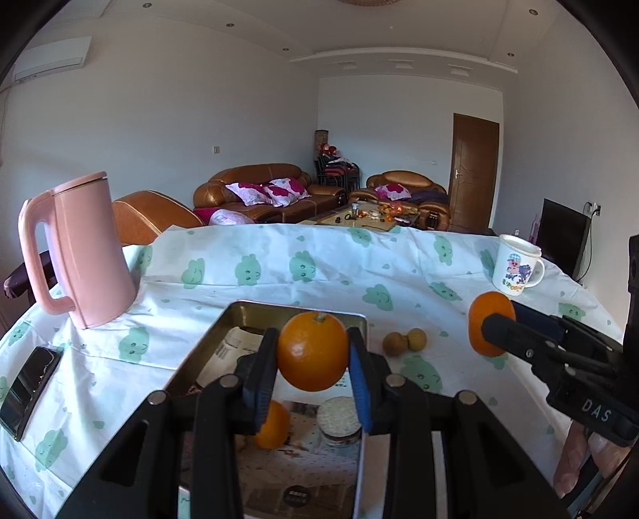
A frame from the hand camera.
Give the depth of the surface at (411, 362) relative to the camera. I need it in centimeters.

~23.8 centimeters.

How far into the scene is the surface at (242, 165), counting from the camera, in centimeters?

~297.6 centimeters.

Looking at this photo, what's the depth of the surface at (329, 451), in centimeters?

~15.2 centimeters.

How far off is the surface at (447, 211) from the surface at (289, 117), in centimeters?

~293.9 centimeters.

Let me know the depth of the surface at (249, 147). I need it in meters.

~2.986 meters.

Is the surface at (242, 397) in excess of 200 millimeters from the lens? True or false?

False.

